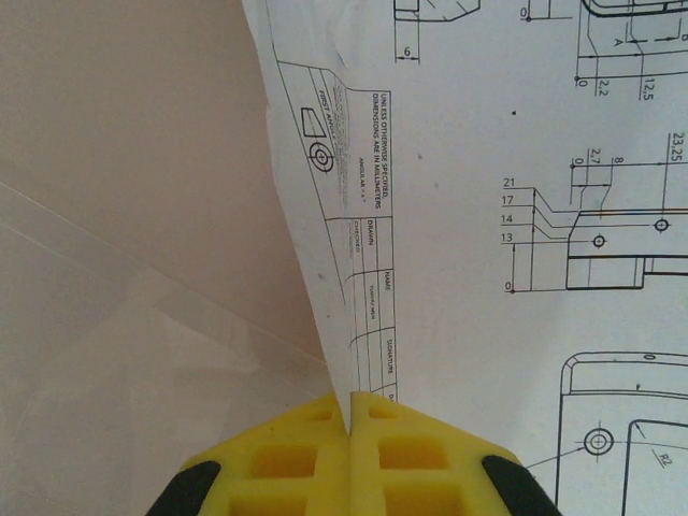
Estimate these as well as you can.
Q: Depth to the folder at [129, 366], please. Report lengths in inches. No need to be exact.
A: 5 inches
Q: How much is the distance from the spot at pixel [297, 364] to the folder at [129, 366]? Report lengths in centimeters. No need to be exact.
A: 5 centimeters
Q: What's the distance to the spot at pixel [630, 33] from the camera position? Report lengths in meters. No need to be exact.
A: 0.10 meters
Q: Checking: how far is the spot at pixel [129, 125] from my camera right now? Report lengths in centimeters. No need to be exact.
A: 11 centimeters
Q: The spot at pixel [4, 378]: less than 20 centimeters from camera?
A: yes
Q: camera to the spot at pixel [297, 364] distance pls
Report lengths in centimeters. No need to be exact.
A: 12 centimeters
